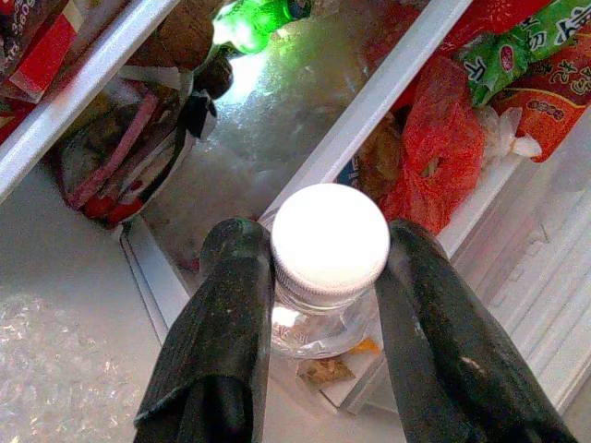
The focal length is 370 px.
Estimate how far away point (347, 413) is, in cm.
41.1
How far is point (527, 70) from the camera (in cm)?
41.2
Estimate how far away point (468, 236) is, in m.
0.41
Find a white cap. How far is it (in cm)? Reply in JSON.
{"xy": [329, 235], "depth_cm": 8.8}
